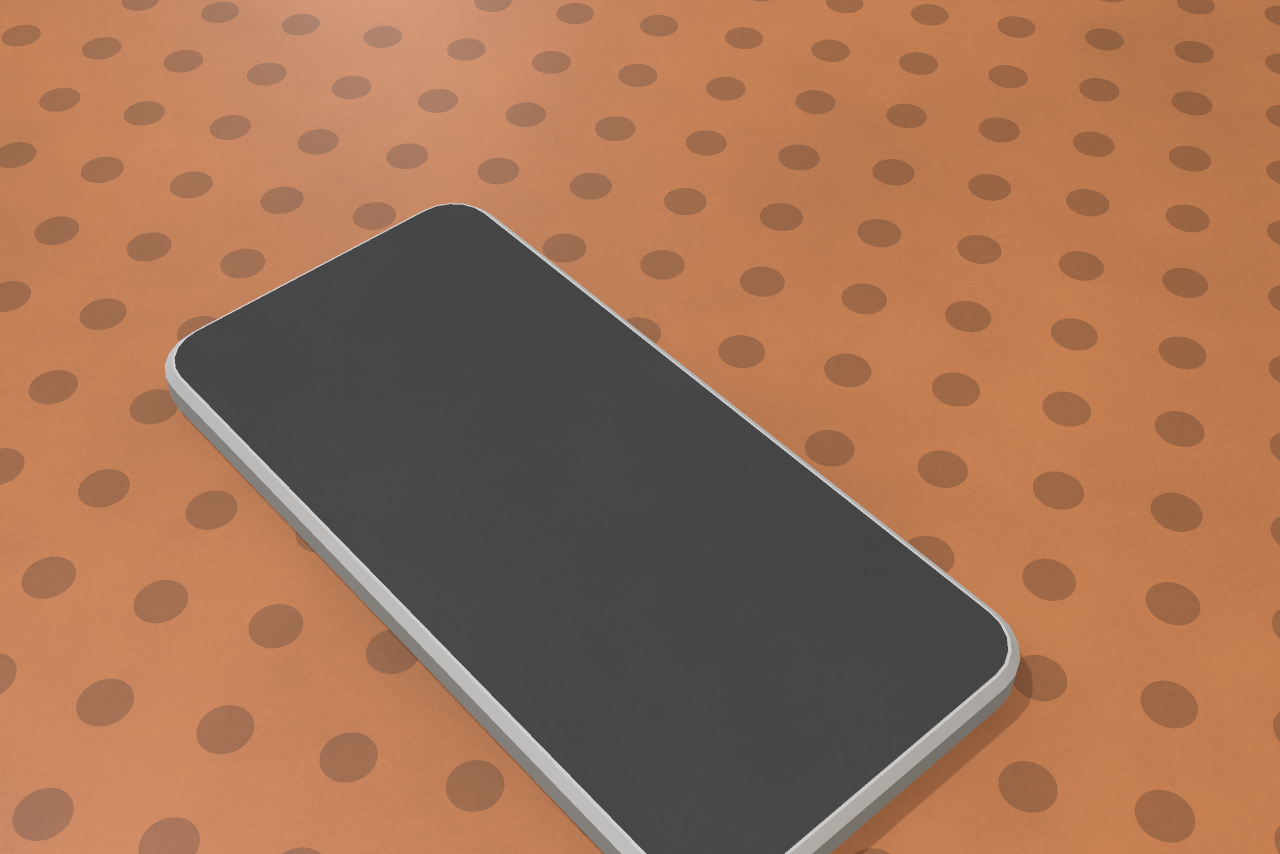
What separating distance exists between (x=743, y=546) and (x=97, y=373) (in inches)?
4.81

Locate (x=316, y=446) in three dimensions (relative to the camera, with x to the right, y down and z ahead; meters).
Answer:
(-0.053, 0.003, 0.273)

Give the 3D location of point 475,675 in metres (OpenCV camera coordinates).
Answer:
(-0.024, 0.036, 0.243)

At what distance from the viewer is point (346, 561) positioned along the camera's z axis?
0.259 metres

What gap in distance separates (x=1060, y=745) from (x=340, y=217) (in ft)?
0.557

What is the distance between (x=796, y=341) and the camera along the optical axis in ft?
0.993

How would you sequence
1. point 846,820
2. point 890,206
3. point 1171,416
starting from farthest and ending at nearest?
point 890,206, point 1171,416, point 846,820

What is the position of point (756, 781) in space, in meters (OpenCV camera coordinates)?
(0.016, 0.049, 0.231)

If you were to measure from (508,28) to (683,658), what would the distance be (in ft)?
0.587

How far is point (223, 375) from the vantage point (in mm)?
284

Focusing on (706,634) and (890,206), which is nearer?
(706,634)

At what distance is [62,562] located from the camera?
26.7 centimetres

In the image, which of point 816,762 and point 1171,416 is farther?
point 1171,416

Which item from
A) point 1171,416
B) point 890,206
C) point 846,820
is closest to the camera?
point 846,820

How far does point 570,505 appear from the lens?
10.44 inches

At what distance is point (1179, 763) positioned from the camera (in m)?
0.243

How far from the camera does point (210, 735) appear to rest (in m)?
0.245

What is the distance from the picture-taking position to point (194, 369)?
285 millimetres

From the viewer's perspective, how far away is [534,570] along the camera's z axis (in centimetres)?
25.6

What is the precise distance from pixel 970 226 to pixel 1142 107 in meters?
0.057

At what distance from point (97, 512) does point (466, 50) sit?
0.465 feet

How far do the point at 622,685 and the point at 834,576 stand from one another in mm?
38

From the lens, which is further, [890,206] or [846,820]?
[890,206]
